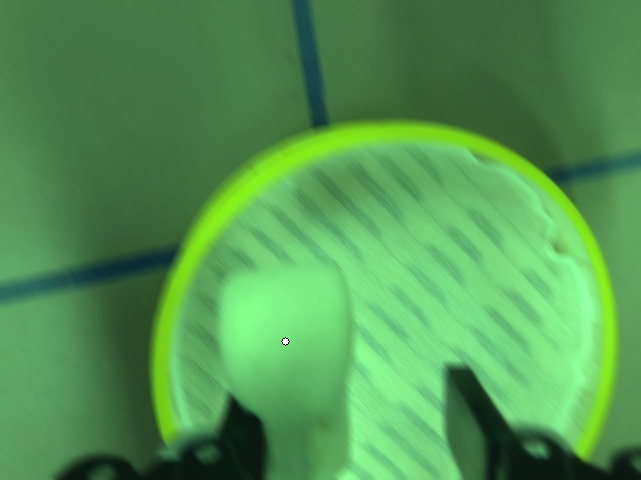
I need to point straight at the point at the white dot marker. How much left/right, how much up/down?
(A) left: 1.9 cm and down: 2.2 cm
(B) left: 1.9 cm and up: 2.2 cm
B

